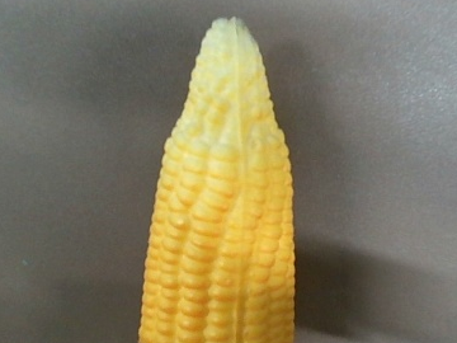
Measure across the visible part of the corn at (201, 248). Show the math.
Physical size ≈ 4.2 cm
Endpoints: (147, 246), (294, 252)
Size in the image = √((294 - 147)² + (252 - 246)²) = 147 px
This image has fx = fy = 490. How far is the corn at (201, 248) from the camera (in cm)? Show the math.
Depth = focal length · physical size / size in the image = 490 · 4.2 / 147 = 14.0 cm
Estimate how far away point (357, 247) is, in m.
0.172
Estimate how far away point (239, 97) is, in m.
0.131
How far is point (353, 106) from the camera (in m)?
0.161
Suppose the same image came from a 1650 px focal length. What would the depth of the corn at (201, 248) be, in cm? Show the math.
Depth = focal length · physical size / size in the image = 1650 · 4.2 / 147 = 47.1 cm
